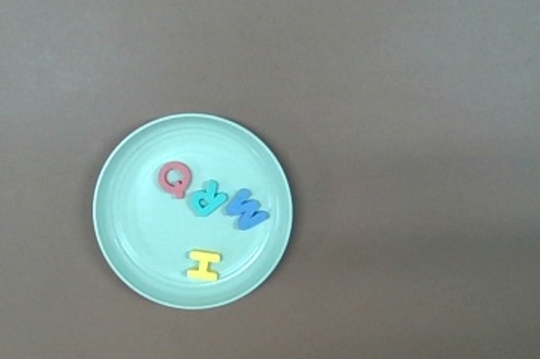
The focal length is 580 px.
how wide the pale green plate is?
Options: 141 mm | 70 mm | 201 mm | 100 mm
201 mm
